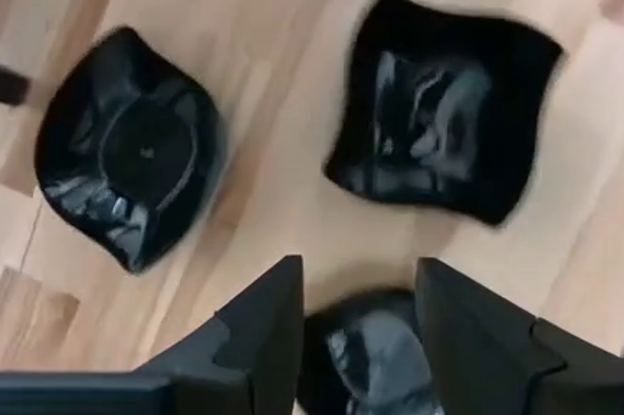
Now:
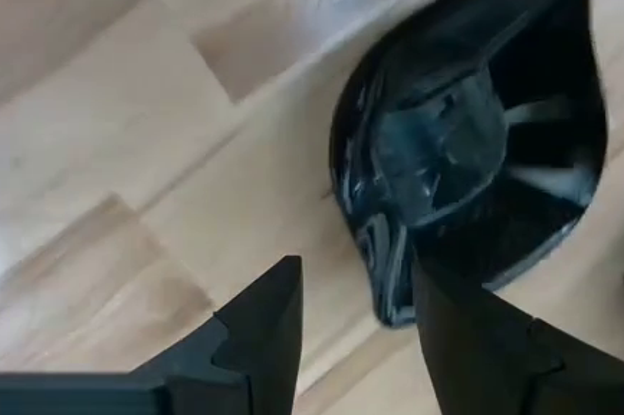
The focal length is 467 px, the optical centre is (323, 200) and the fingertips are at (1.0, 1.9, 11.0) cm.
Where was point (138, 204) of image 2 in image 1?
[18, 265]
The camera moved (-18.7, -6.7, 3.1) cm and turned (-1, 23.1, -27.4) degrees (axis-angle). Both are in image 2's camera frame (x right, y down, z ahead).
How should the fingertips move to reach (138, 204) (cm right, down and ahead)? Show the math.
Match in image 1: (18, 265)
Lens distortion: small
With the camera's turn undone = (18, 265) rotated by (1, -23.1, 27.4) degrees = (-359, 5)
Parallax in x = -359 − 138 = -497 px
Pixels from centre = -359 − 323 = -682 px
Depth = (focal length × move right − pixels from centre × move ahead) ÷ parallax = (467 × (-18.7) − (-682) × 3.1) ÷ (-497) = (-8732.9 − (-2114.2)) ÷ (-497) = -6618.7 ÷ (-497) = 13.3 cm
Right of the camera = (x − centre x) × depth ÷ focal length = (138 − 323) × 13.3 ÷ 467 = -5.3 cm
Down from the camera = (y − centre y) × depth ÷ focal length = (204 − 200) × 13.3 ÷ 467 = 0.1 cm
From the fingertips = (right, down, depth) − fingertips = (-5.3, 0.1, 13.3) − (1.0, 1.9, 11.0) = (-6.3, -1.8, 2.3) cm
Is that point where the fingertips would close? no
